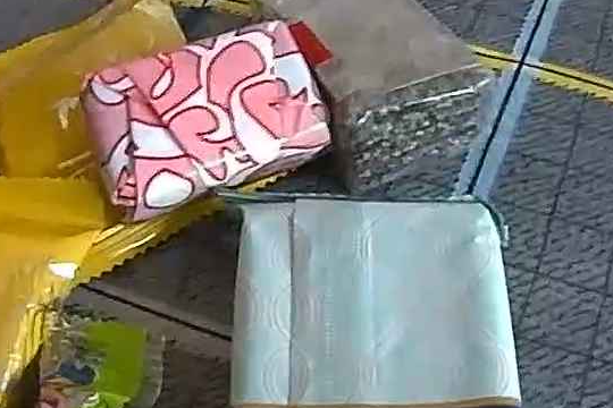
Input: Excluding the object nearer the right edge of the view, which one remains, the pink patterned packet at [215, 111] or the green packet at [101, 367]?
Output: The green packet.
Input: From the camera's view, would pushing the pink patterned packet at [215, 111] on its right side make it slide toward the green packet at [101, 367]?
Output: Yes.
